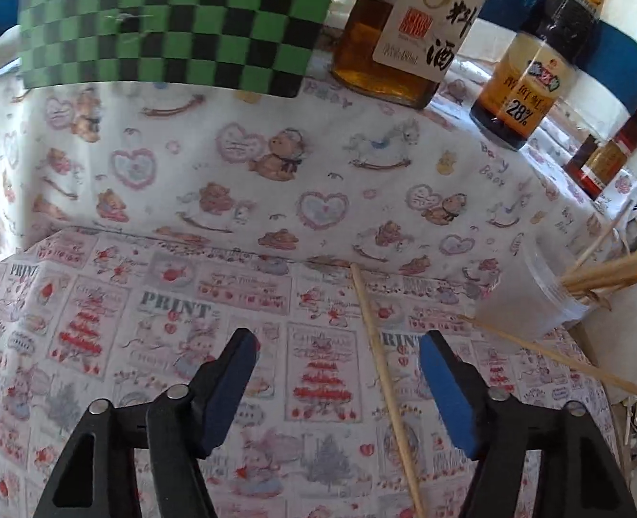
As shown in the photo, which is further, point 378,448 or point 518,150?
point 518,150

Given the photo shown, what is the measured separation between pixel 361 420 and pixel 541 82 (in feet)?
0.954

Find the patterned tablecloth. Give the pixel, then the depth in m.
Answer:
[98,320], 0.164 m

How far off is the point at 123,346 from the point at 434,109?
0.900ft

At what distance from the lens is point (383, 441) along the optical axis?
17.0 centimetres

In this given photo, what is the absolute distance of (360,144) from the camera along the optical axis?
16.6cm

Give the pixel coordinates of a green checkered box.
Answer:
[170,9]

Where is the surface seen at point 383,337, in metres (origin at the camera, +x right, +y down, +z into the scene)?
(0.052, 0.064, 0.227)

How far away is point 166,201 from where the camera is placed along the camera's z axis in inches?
7.08

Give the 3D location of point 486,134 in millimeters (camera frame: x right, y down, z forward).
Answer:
(132, -100, 191)

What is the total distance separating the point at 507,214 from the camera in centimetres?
21.5

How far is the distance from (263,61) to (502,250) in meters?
0.267

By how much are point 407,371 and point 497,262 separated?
156mm

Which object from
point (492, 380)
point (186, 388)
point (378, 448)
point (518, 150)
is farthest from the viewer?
point (492, 380)

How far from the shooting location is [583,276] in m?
0.151

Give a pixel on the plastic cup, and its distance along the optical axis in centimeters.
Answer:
(528,301), 20.5 centimeters

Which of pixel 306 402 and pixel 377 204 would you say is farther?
pixel 377 204

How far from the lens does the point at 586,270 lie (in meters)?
0.148

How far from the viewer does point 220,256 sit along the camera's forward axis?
9.14 inches

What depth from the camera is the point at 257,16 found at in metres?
0.088
